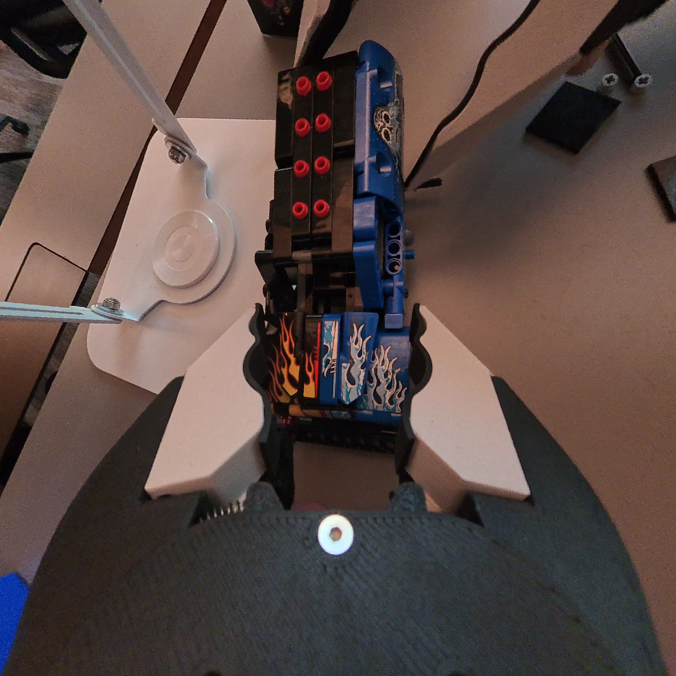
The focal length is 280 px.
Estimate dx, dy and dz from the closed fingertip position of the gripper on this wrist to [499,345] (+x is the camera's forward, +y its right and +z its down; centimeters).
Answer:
(0.7, 9.0, 2.0)

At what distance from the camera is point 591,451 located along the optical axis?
0.464ft

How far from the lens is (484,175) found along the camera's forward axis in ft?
0.564

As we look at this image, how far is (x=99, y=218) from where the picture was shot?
26.7 centimetres

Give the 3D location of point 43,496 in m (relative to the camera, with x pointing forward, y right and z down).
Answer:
(0.244, -0.254, 0.137)

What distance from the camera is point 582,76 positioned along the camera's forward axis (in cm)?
16.3

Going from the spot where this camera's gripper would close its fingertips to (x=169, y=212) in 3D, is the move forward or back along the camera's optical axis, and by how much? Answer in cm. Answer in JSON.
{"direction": "forward", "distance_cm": 8.1}

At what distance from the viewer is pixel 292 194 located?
0.109 meters

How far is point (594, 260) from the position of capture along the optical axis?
151mm

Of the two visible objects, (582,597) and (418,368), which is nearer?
(582,597)

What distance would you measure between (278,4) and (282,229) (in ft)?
0.720

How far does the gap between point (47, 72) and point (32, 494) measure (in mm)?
1175

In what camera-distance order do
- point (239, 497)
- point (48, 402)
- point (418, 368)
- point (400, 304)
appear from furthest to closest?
point (48, 402)
point (400, 304)
point (418, 368)
point (239, 497)

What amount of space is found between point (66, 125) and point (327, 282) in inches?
15.14

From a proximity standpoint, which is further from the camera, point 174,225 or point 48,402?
point 48,402

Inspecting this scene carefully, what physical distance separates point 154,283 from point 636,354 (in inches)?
12.28

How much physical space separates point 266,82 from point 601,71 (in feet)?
0.738

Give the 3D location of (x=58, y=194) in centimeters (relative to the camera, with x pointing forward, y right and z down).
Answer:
(28.9, -28.5, -14.6)

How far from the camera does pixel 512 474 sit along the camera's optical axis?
6.2cm

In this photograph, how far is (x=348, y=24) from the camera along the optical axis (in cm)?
21.3

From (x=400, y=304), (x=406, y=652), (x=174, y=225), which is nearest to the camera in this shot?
(x=406, y=652)

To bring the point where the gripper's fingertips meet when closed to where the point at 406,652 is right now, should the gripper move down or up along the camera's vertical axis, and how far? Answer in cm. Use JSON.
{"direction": "down", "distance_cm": 5.7}

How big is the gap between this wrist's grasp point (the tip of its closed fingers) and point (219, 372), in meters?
0.076

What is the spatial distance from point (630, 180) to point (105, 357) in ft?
1.228

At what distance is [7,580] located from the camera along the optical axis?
0.762 ft

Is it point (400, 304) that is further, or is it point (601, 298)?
point (601, 298)

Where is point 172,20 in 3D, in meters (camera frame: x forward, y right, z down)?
(0.270, -0.157, -0.302)
